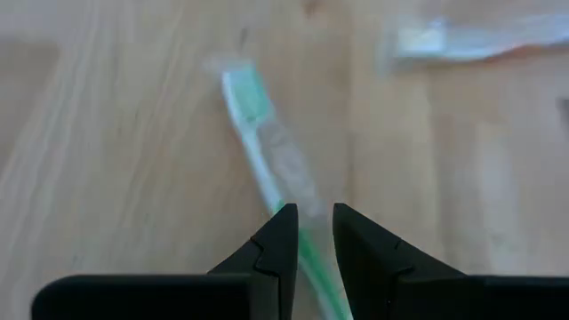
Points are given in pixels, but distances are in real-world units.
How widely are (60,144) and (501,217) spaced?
207mm

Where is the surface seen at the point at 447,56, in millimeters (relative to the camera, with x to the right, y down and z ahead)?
(96, -64, 171)

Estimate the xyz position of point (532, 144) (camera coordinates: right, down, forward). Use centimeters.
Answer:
(14.2, -1.1, 16.4)

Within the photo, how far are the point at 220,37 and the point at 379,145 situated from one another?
0.099m

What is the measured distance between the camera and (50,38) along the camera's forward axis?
0.132 m

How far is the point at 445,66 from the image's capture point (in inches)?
6.79

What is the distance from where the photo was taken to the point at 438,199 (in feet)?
0.463

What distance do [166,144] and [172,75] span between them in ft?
0.119

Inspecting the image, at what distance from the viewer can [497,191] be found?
14.9 centimetres

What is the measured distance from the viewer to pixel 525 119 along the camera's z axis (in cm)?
17.0

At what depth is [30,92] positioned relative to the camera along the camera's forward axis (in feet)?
0.400

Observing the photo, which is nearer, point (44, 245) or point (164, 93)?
point (44, 245)

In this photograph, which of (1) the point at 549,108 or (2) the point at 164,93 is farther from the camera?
(1) the point at 549,108

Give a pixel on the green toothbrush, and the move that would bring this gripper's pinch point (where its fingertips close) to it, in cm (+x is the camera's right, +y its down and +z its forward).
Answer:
(268, 151), offset (-1.9, -2.4, 2.2)

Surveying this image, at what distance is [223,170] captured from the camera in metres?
0.125

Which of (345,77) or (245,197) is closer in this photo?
(245,197)

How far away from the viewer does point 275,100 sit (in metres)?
0.142

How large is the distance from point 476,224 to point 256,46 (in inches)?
5.65
